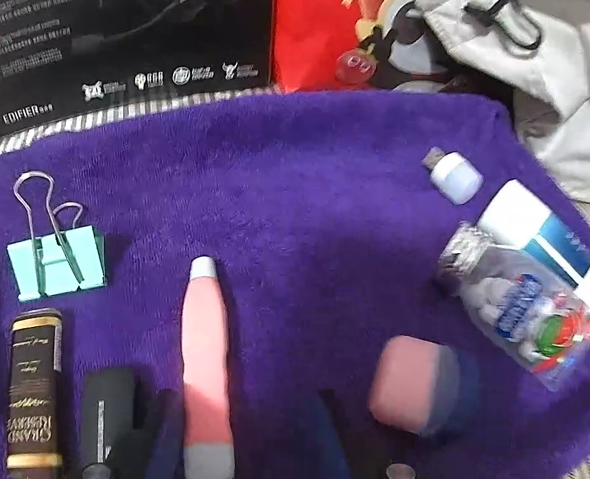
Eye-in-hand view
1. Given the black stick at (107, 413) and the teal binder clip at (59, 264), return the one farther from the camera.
the teal binder clip
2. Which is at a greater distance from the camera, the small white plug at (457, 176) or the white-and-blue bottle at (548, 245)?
the small white plug
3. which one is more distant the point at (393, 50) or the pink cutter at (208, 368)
the point at (393, 50)
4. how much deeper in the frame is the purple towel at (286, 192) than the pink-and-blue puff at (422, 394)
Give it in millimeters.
78 millimeters
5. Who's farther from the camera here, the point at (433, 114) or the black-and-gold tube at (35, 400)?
the point at (433, 114)
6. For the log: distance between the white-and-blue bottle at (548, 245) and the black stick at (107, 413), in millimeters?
198 millimeters
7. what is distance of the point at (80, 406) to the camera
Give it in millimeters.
115 millimeters
